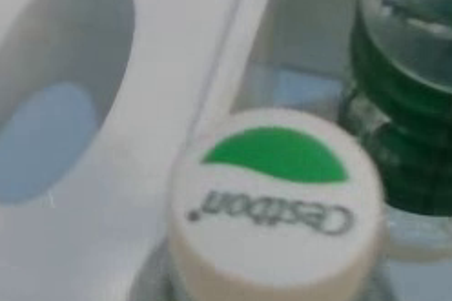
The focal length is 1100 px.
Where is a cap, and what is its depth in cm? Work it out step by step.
Position in the image: (277, 201)
Edge pixels: (168, 222), (383, 222)
Size in pixels = 383 - 168 = 215 px
Real size ~ 3.1 cm
Distance from the camera = focal length * real size / size in pixels = 1100 * 3.1 / 215 = 15.9 cm
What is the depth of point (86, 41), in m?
0.369
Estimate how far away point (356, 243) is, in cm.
16.0
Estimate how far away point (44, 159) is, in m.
0.388
